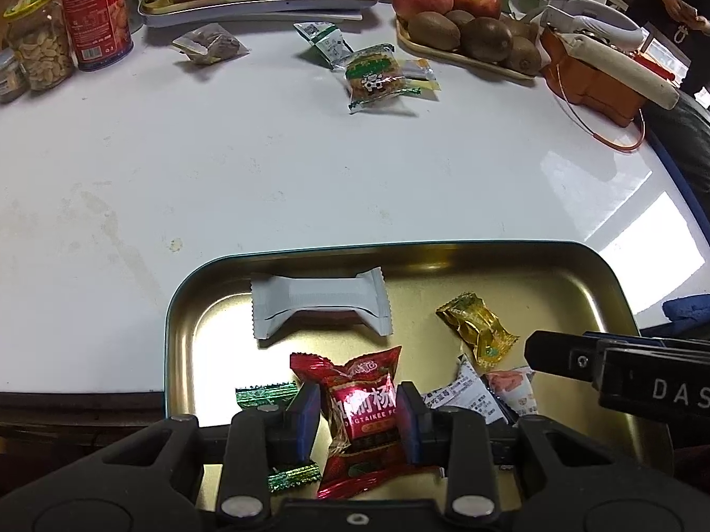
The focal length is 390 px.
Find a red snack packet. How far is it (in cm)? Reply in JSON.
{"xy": [364, 420], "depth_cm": 18.0}
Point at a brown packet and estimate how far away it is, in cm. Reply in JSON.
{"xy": [209, 48], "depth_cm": 31.3}
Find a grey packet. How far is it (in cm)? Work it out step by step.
Pixel: (321, 306)
Edge pixels: (252, 313), (389, 301)
Span in the image = sqrt((389 - 252)^2 + (313 - 301)^2) = 138 px
Real span ≈ 8.0 cm
Distance from the camera = focal length * real span / span in the image = 390 * 8.0 / 138 = 22.6 cm
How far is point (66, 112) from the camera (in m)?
0.290
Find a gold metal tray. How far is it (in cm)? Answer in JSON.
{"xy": [556, 267], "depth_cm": 28.2}
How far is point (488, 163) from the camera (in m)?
0.336
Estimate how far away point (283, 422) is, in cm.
10.6
